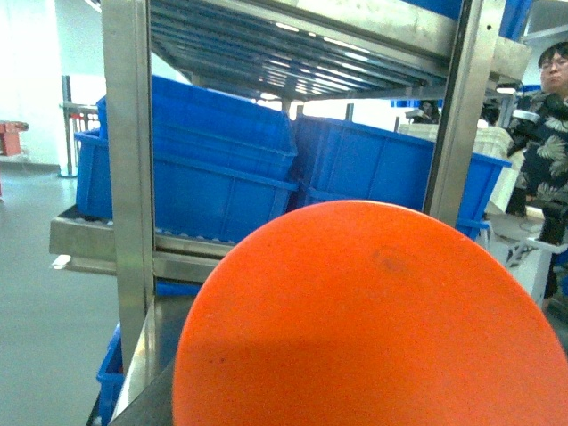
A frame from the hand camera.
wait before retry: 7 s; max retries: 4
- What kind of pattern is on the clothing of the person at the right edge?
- pale leaf-like shapes on black
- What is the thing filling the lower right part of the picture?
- It is a smooth, rounded orange object very close to the camera.
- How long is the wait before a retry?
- 7 s
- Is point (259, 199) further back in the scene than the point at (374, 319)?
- yes
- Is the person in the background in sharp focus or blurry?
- blurry
